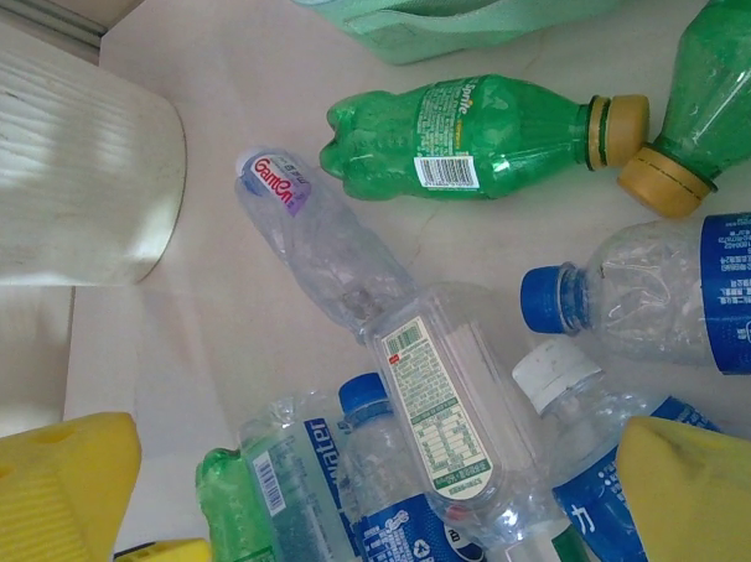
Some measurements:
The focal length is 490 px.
What horizontal direction in the frame should the green bottle at (475, 138) be shifted so that it lines up with the gripper?

Left

Down or up in the picture: which way must the mint-green case at (412, 14) go to end up at the yellow cap at (653, 178)?

Down

Look at the green bottle at (475, 138): is the yellow cap at (653, 178) to its left or its right in the photo?

Right

is the green bottle at (475, 138) down or up from the long bottle at (673, 290) in the frame

Up

Is the mint-green case at (412, 14) to the right or left of the gripper in the image?

Right

Direction check: does moving the long bottle at (673, 290) to the mint-green case at (412, 14) mean going left or right in the image?

Left

